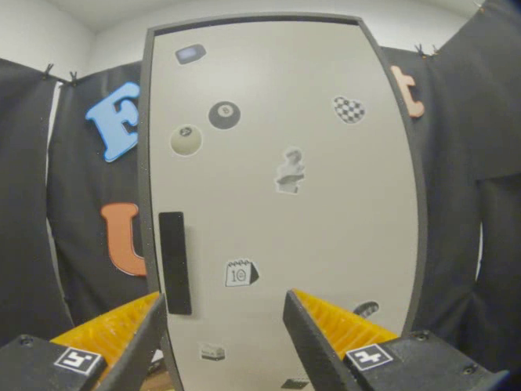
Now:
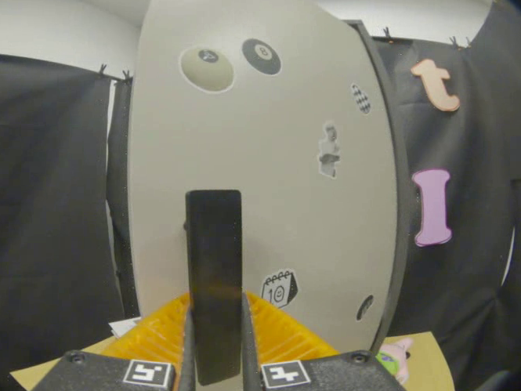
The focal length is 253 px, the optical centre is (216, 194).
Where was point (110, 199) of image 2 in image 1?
[51, 217]
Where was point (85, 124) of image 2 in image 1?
[31, 134]
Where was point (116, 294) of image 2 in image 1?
[66, 317]
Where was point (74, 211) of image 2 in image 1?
[19, 225]
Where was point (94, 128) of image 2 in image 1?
[34, 134]
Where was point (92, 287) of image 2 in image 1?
[42, 306]
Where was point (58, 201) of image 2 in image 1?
[3, 215]
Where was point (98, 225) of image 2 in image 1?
[43, 240]
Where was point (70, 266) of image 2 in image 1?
[19, 283]
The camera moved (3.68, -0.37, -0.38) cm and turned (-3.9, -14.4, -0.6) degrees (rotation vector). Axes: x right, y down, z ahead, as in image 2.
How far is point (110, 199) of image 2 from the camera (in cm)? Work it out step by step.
Match in image 1: (51, 217)
Lens distortion: too large to triangulate
Depth: about 124.2 cm
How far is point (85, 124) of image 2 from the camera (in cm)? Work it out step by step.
Match in image 1: (31, 134)
Lens distortion: too large to triangulate
Depth: about 111.2 cm
